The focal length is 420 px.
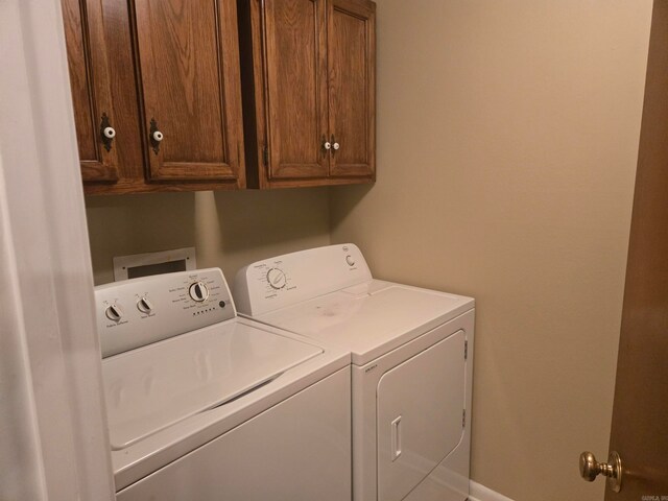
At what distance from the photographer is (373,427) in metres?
1.29

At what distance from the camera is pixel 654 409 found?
629 mm

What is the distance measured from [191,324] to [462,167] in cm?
121

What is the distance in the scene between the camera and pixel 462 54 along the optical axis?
1.67 meters

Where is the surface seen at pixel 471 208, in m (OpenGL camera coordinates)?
(0.57, 0.18, -1.75)

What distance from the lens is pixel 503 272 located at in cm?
170

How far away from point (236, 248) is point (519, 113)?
1260 millimetres

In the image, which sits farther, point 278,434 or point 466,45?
point 466,45

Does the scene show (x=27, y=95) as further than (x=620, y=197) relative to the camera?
No

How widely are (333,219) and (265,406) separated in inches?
54.6

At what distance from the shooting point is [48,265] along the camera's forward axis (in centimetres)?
38

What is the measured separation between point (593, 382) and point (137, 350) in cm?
158

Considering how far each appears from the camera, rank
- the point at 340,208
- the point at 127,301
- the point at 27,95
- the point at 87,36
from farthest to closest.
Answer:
1. the point at 340,208
2. the point at 127,301
3. the point at 87,36
4. the point at 27,95

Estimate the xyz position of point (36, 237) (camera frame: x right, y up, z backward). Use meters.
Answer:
(-0.26, 0.01, -0.37)

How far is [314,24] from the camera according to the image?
158 cm

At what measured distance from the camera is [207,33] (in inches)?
50.2

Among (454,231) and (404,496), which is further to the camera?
(454,231)

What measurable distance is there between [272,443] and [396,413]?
0.51m

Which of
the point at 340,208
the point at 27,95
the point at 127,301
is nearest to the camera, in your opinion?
the point at 27,95

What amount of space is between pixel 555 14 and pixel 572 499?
180cm

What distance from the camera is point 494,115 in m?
1.63

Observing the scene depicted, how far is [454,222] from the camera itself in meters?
1.81

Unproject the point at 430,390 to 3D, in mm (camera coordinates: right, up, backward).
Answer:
(353, -514, -1546)
